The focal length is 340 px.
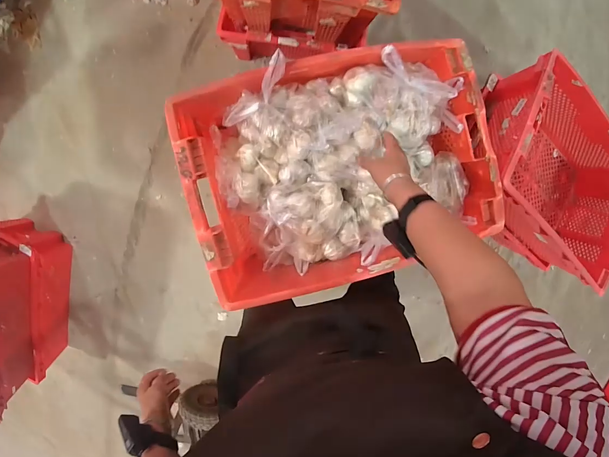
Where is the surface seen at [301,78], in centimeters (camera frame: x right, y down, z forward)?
(-0.3, -29.5, 61.8)

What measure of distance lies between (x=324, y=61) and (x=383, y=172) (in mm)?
237

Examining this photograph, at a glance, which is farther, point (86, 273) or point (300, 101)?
point (86, 273)

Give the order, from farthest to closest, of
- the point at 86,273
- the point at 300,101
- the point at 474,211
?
the point at 86,273
the point at 474,211
the point at 300,101

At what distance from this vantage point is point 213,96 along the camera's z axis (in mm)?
584

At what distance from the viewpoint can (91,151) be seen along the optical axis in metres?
1.059

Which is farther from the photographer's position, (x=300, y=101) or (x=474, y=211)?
(x=474, y=211)

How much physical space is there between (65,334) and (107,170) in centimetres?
74.9

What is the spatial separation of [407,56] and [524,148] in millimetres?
328

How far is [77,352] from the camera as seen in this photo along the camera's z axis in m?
1.159

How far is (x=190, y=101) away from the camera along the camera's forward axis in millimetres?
575

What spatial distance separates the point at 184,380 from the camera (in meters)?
1.240

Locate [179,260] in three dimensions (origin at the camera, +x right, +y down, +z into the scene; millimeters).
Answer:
(-458, 122, 1175)

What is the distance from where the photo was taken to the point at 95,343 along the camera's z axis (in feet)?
3.800

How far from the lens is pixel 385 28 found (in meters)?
1.116

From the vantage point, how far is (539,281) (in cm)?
127.9

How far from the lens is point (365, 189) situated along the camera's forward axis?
667mm

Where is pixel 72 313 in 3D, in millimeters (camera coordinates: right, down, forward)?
(-964, 377, 1131)

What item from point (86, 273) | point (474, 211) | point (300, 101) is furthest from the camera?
point (86, 273)

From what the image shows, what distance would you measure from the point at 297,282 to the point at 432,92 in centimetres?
49.1

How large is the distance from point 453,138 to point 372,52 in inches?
10.39

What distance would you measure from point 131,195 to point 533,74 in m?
1.342
